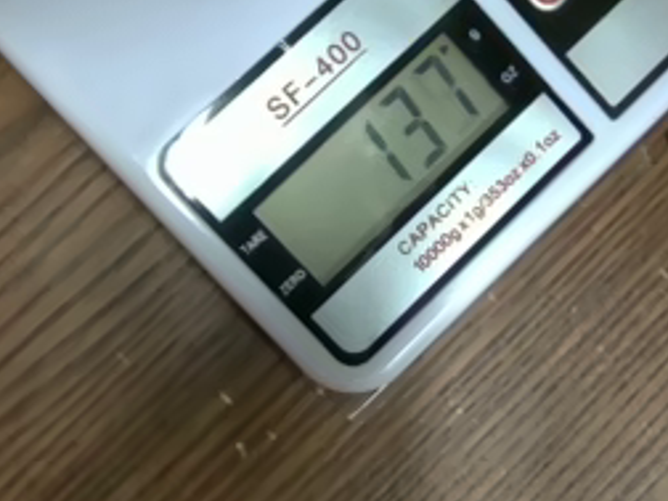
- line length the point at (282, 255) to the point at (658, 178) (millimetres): 86
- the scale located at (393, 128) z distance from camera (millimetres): 167
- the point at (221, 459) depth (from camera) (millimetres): 178
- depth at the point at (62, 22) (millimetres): 164
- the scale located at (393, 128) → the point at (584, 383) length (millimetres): 69
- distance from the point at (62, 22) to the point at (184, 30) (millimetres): 23
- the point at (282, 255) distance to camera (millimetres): 164
